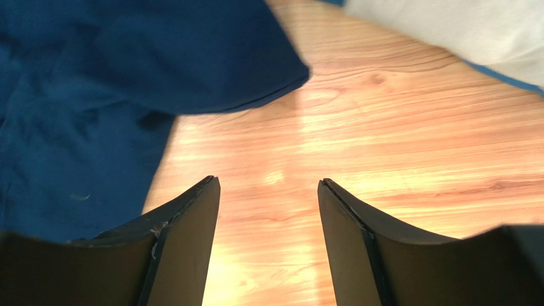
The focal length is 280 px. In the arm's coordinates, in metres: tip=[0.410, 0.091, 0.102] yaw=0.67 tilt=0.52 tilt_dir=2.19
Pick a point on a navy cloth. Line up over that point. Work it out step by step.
Navy cloth: pixel (116, 64)
Spot straight below the gripper: (266, 136)
Offset right in the image ≈ -0.111 m
Offset up in the image ≈ 0.060 m
Image right, in the arm's axes = (cos(yaw), sin(yaw)) = (cos(0.67), sin(0.67)) = (0.784, 0.621)
Image up, in the arm's axes = (-sin(yaw), cos(yaw)) = (-0.621, 0.784)
Move = offset right * image right + offset up * image up = -0.111 * (0.784, 0.621) + 0.060 * (-0.621, 0.784) = (-0.124, -0.022) m
New position = tip + move = (0.410, 0.091) + (-0.124, -0.022) = (0.286, 0.069) m
Length of the move = sqrt((-0.124)^2 + (-0.022)^2) = 0.126 m
Lined up to begin with (within 0.02 m)? 0.126 >= 0.02, so no
